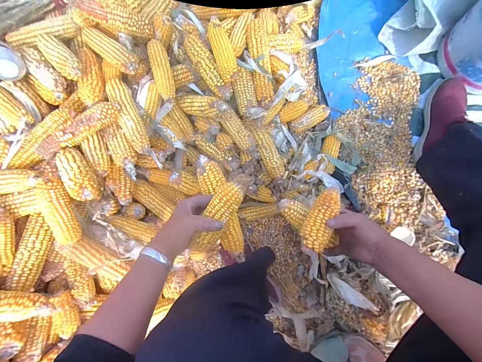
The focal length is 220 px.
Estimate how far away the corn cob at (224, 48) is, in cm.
51.2
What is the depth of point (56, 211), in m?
0.392
